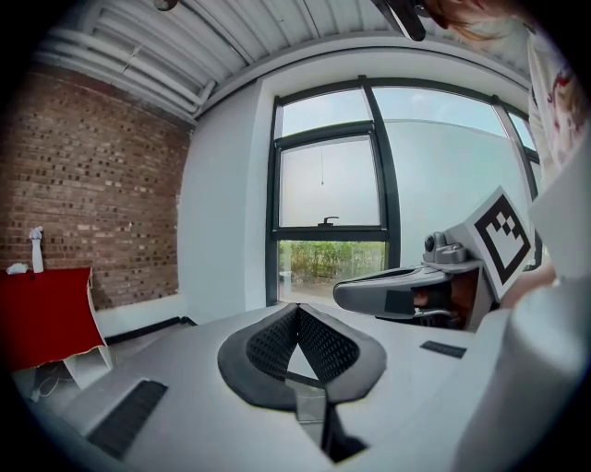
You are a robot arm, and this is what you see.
camera depth of the spot at pixel (321,151): 38 in.
viewer distance to the spot at pixel (235,312): 36 in.
which nearer the spot at pixel (316,252) or the spot at pixel (175,275): The spot at pixel (316,252).
lens-to-spot at pixel (284,176) distance: 42 in.
the spot at pixel (203,320) camera range: 42 in.
measured depth of the spot at pixel (235,146): 36 in.
